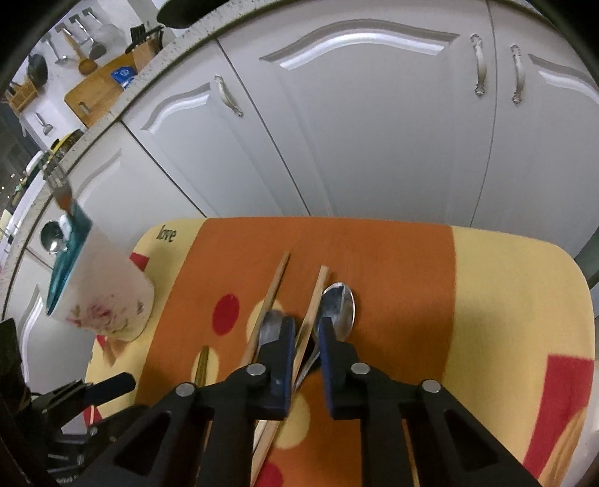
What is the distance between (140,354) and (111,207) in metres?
0.561

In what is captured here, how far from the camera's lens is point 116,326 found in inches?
7.25

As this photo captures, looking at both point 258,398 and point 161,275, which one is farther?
point 161,275

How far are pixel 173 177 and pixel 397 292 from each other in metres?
0.805

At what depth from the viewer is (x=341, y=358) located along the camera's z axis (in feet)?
0.292

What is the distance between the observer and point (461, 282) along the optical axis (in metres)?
0.130

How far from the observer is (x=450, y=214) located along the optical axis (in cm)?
45.7

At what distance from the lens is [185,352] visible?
181mm

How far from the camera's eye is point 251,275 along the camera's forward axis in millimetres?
197

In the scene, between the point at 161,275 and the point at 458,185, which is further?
the point at 458,185

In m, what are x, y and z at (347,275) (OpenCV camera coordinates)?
(0.033, 0.007, 0.165)

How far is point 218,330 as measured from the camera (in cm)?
18.1

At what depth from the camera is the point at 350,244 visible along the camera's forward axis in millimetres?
177

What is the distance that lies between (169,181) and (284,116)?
0.523 m

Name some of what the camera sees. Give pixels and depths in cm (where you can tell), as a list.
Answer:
- cutting board (100, 87)
- smaller spoon (338, 311): 13.8 cm
- chopstick (312, 299): 15.0 cm

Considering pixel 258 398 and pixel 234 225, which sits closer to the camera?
pixel 258 398

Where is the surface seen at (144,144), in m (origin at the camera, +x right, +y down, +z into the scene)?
(-0.503, -0.389, 0.538)

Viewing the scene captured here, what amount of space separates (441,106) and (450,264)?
0.308m
